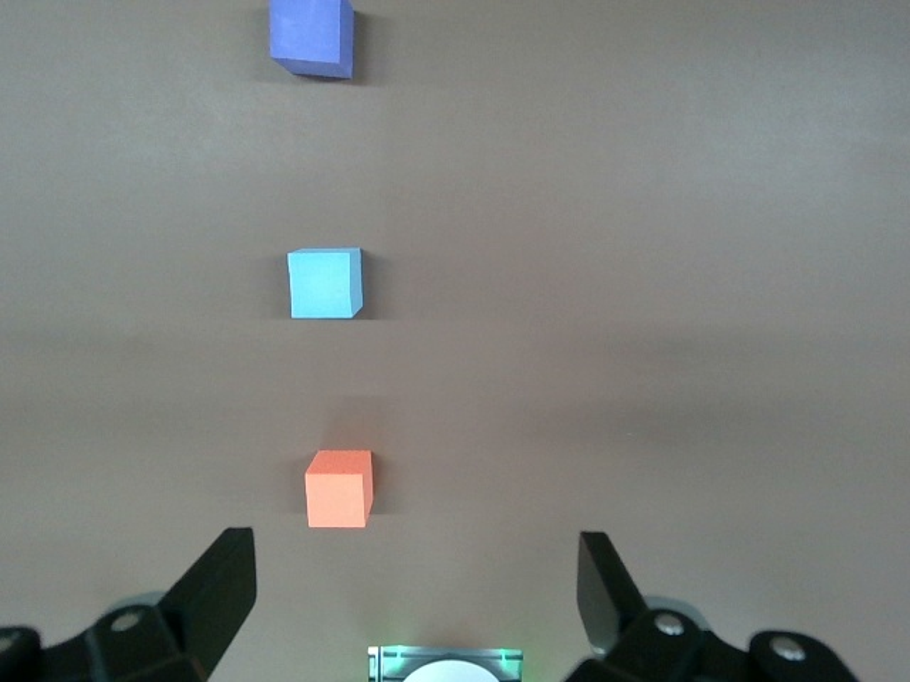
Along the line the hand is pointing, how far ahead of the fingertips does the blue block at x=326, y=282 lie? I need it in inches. 14.4 in
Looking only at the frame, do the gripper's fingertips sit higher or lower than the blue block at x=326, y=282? lower
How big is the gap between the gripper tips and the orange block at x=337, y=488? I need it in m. 0.434 m
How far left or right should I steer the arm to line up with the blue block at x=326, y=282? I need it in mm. 110 mm to the left
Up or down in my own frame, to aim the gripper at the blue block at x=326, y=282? up
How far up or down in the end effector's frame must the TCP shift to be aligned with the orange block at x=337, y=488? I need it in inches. 5.4 in down
